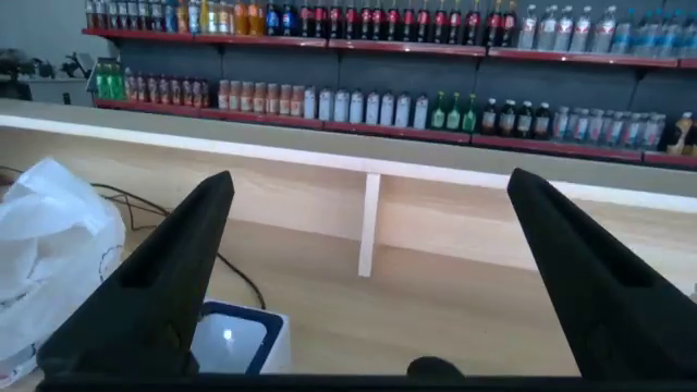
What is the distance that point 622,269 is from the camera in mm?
82

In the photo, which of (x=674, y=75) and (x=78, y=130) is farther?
(x=674, y=75)

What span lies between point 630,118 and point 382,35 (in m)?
1.158

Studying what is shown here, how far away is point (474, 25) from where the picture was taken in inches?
62.74

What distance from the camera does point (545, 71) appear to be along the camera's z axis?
1715 millimetres

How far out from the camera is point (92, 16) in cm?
182.6

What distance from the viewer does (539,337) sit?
0.386m

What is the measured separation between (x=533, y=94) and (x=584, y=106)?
0.807ft

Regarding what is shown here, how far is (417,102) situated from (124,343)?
184.1cm

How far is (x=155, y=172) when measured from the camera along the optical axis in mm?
626

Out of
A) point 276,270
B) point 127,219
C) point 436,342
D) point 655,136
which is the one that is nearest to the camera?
point 436,342

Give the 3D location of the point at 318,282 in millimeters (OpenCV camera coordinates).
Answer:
(-40, 108, 456)

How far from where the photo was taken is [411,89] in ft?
6.311

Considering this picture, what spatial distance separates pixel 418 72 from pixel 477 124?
1.394 feet

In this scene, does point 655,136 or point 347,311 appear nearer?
point 347,311

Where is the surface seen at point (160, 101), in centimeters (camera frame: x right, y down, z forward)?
(-101.5, -51.5, 189.7)

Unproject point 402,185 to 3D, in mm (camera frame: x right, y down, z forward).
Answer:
(75, -17, 513)

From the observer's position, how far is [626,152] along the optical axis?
5.111 feet

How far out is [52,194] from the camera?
41.1cm

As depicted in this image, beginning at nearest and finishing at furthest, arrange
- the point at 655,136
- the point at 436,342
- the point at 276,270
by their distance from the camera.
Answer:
the point at 436,342 → the point at 276,270 → the point at 655,136

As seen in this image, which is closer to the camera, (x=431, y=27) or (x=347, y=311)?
(x=347, y=311)

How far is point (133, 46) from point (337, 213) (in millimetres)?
2138

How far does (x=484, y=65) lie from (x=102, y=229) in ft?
5.926
